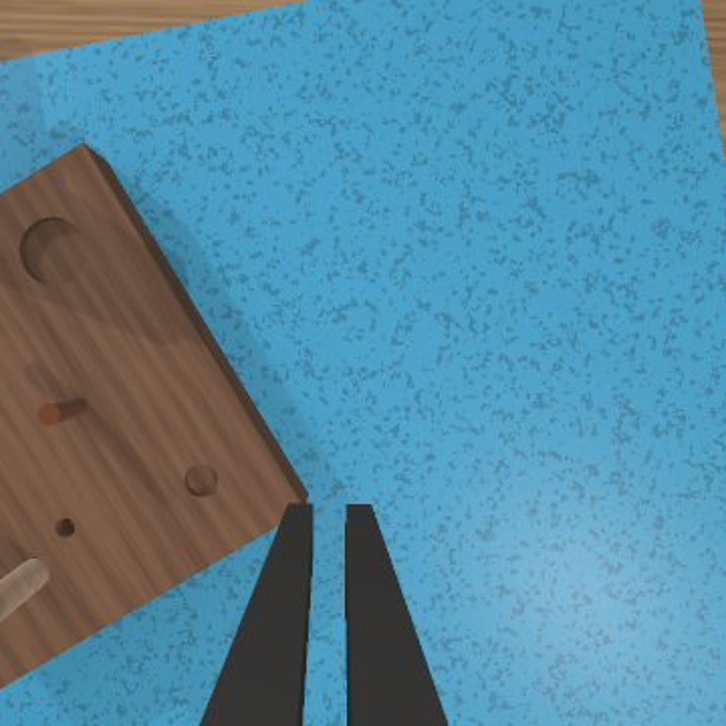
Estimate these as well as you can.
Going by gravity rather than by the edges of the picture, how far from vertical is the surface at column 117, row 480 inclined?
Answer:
About 90 deg
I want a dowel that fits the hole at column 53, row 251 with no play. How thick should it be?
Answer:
About 0.02 m
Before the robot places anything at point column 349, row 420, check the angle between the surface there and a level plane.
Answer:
About 0 deg
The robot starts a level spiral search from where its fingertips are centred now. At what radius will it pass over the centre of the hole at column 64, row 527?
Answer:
About 0.09 m
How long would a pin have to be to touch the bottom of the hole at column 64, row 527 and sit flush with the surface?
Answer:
About 0.01 m
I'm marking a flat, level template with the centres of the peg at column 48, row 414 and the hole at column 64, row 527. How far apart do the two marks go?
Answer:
About 0.04 m
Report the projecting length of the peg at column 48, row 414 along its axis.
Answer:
About 0.02 m
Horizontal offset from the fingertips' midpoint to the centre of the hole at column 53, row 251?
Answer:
About 0.11 m
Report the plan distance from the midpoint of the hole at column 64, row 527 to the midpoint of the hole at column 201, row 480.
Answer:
About 0.05 m
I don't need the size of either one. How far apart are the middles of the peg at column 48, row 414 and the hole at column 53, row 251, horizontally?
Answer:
About 0.05 m
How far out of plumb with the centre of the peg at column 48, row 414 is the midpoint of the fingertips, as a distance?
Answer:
About 0.08 m
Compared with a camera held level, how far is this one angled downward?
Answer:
About 86 deg
